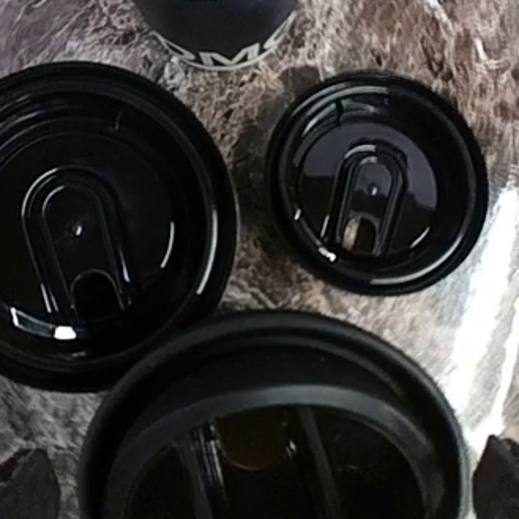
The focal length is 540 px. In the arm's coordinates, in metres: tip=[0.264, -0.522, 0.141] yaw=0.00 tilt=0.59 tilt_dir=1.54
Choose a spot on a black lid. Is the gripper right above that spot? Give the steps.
Black lid: at (379, 188)
Where the gripper would land: (267, 473)
Gap right in the picture ≈ 0.050 m
Gap up in the picture ≈ 0.076 m
Picture right, in the arm's axes = (cos(yaw), sin(yaw)) = (cos(0.00), sin(0.00)) = (1.000, 0.000)
Picture up, in the arm's axes = (-sin(yaw), cos(yaw)) = (0.000, 1.000)
Move = gap right × picture right + gap up × picture up = 0.050 × (1.000, 0.000) + 0.076 × (0.000, 1.000) = (0.050, 0.076) m
Target = tip + move = (0.264, -0.522) + (0.050, 0.076) = (0.314, -0.446) m
Length of the move = √(0.050² + 0.076²) = 0.091 m
Lined up (within 0.02 m)? 0.091 ≥ 0.02, so no
